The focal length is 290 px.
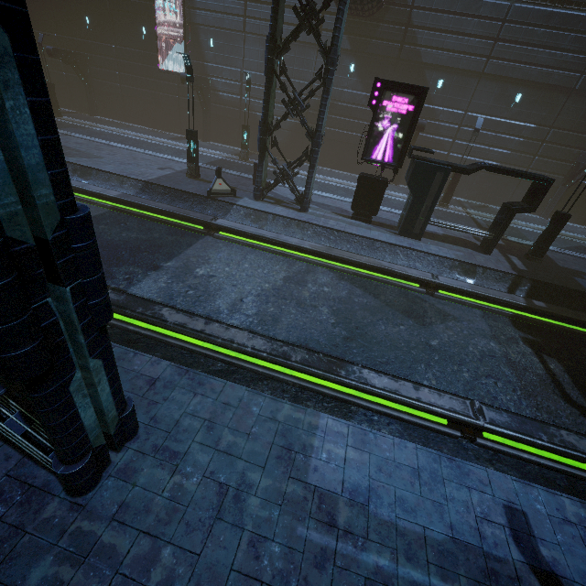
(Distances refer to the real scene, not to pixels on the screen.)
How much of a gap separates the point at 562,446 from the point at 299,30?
54.2 ft

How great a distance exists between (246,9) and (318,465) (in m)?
30.1

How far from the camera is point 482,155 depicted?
2298 cm

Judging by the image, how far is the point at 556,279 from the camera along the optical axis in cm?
1322

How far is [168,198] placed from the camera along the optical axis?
1516cm

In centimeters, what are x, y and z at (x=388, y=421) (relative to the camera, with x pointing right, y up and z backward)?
(225, -302, -688)

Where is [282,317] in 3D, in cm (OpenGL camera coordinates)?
(-34, -79, -958)

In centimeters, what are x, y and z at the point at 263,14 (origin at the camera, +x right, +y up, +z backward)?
(-224, 2096, -2203)

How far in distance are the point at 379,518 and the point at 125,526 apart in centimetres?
349

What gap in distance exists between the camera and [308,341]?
8.80 metres

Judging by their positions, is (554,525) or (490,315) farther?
(490,315)

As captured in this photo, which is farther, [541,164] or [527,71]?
[541,164]

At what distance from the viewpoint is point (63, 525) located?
146 inches

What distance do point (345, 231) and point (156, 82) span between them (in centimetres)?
2508

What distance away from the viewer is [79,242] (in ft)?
9.03

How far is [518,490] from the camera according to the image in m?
5.01

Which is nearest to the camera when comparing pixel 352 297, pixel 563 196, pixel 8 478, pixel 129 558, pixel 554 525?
pixel 129 558

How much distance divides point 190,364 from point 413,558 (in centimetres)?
548

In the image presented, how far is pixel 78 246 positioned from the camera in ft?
9.07

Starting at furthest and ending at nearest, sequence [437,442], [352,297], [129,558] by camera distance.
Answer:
[352,297], [437,442], [129,558]

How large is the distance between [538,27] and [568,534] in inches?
1102

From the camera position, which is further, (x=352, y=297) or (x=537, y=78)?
(x=537, y=78)

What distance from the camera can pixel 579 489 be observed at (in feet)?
20.3
